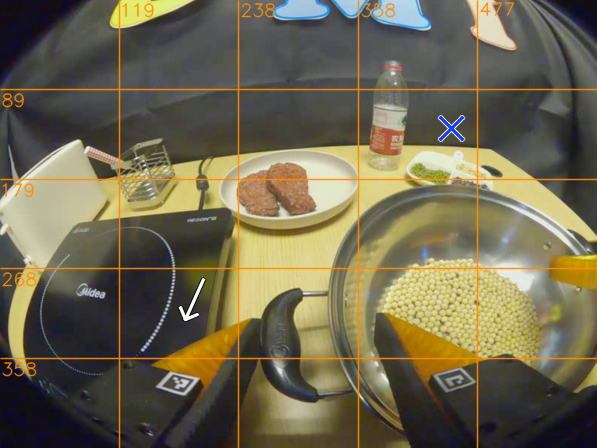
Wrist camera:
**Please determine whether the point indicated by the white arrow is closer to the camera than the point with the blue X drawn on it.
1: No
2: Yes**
2

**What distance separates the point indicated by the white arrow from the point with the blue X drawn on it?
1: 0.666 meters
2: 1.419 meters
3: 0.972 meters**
1

